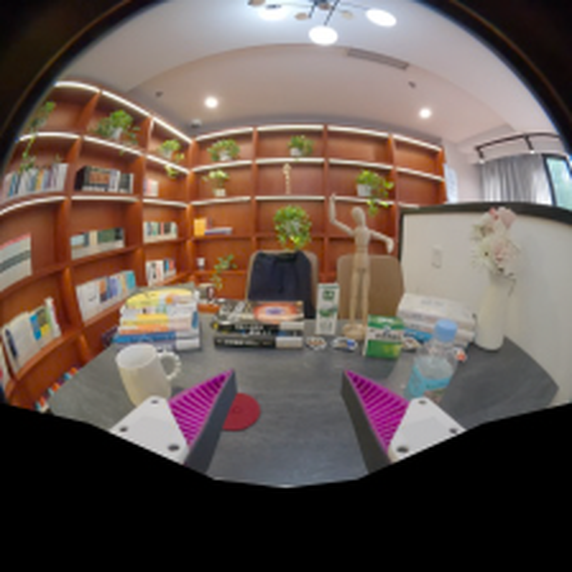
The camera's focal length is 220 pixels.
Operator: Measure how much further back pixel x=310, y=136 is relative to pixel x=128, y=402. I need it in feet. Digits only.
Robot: 6.3
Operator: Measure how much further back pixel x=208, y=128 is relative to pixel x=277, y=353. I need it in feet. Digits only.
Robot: 5.1
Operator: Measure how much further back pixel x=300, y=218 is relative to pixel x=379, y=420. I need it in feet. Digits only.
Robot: 7.2
